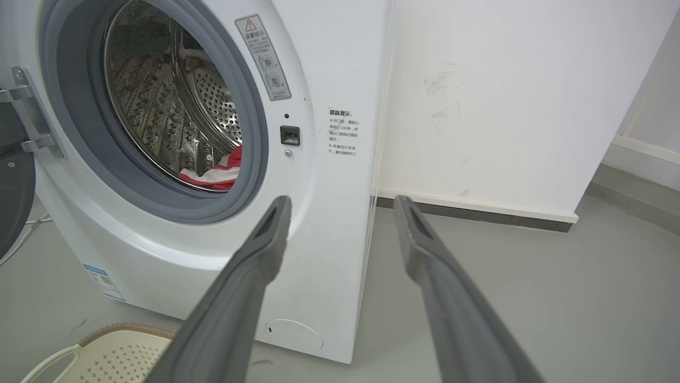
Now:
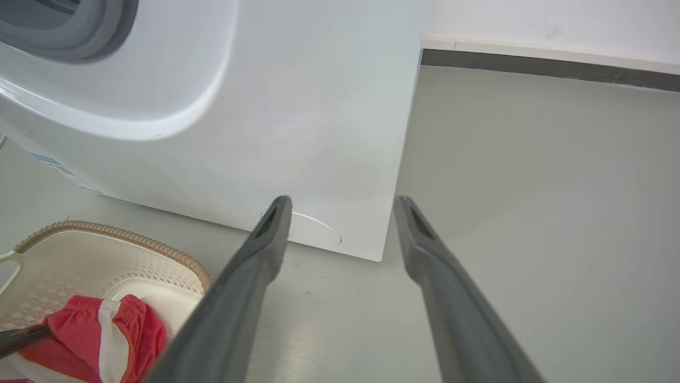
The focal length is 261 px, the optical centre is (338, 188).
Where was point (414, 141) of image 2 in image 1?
[375, 266]
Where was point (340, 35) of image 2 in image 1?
[332, 241]
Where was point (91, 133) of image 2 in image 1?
[167, 261]
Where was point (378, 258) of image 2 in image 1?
[349, 361]
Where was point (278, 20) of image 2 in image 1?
[309, 234]
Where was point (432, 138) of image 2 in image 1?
[388, 264]
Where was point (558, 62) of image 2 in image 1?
[472, 211]
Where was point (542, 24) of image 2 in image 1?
[456, 188]
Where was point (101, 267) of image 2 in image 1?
[127, 365]
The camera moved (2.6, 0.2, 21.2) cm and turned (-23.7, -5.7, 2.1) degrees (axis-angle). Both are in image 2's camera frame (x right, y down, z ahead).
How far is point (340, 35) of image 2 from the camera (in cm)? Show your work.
Same point in image 1: (332, 241)
Lens distortion: small
Corrected for the turn = (332, 241) rotated by (23.7, 5.7, -2.1) degrees = (358, 131)
Disparity in y = 131 - 35 = 96 px
Pixels from centre = 131 - 188 = -57 px
Depth = (focal length * move down - pixels from centre * move ahead) / disparity = (261 * 0.2 - (-57) * 21.2) / 96 = (52.2 - (-1208.4)) / 96 = 1260.6 / 96 = 13.1 cm
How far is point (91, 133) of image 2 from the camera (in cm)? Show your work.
Same point in image 1: (167, 261)
Lens distortion: too large to triangulate
Depth by eye ≈ 28.3 cm
